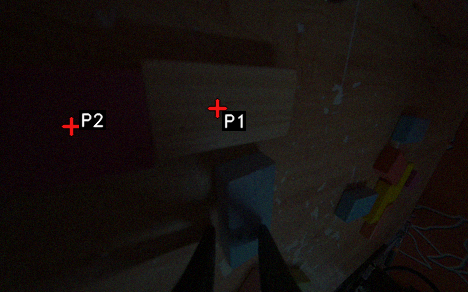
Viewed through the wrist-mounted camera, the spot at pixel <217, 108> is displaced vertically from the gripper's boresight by 7 centimeters up.
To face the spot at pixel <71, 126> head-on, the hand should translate 4 centimeters left and 7 centimeters up.
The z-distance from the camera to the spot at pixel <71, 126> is 4 centimeters.
